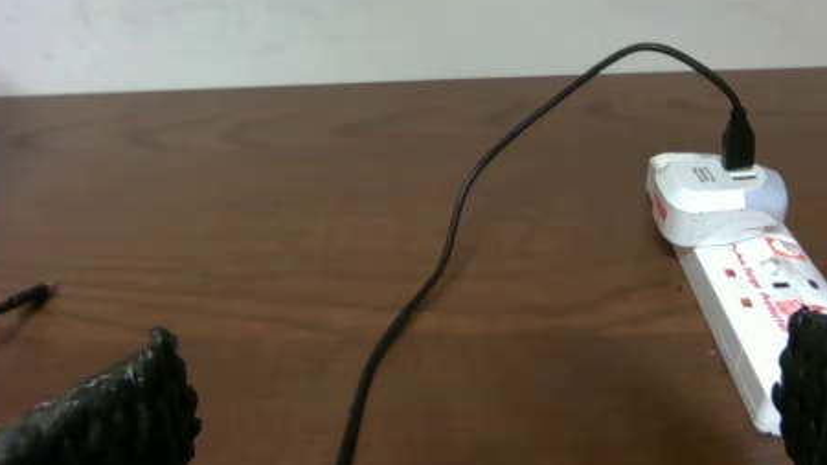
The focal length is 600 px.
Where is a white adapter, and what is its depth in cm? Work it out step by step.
Position in the image: (719, 208)
Edges: (699, 303), (803, 252)
Size in the image = sqrt((803 - 699)**2 + (303 - 252)**2) = 116 px
Physical size ~ 6.4 cm
Depth = focal length * physical size / size in the image = 600 * 6.4 / 116 = 33.1 cm
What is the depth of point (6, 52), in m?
0.62
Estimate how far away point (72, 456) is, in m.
0.07
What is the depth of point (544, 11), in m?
0.59
